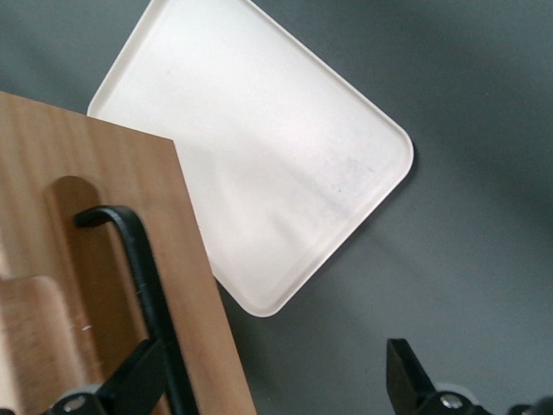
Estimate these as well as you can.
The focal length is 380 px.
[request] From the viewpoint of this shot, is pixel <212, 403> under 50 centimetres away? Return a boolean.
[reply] true
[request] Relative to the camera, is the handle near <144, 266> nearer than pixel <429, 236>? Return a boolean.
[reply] true
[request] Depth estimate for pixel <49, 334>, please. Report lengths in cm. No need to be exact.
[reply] 15 centimetres
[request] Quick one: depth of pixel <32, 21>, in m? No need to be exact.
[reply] 0.58 metres
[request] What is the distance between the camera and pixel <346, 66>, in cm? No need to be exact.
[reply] 40 centimetres
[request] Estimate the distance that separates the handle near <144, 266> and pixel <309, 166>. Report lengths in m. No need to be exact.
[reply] 0.28 metres
